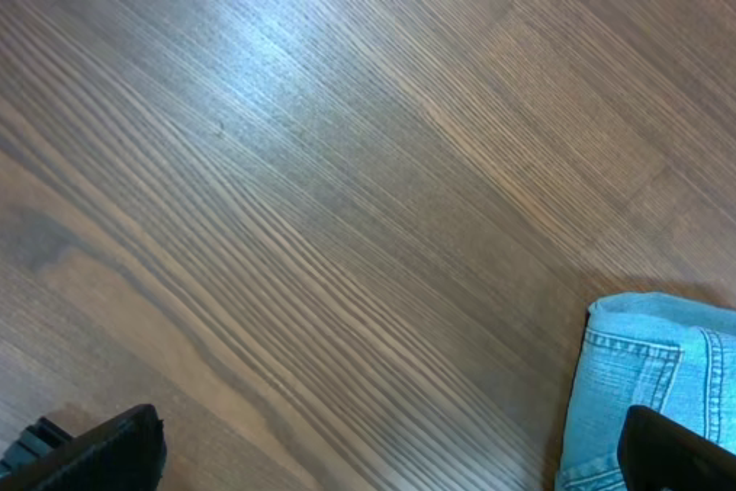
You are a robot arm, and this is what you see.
the denim offset from fingertips along pointing direction = 18cm
the pocket depth value = 33cm
the pocket left or right of hand = Right
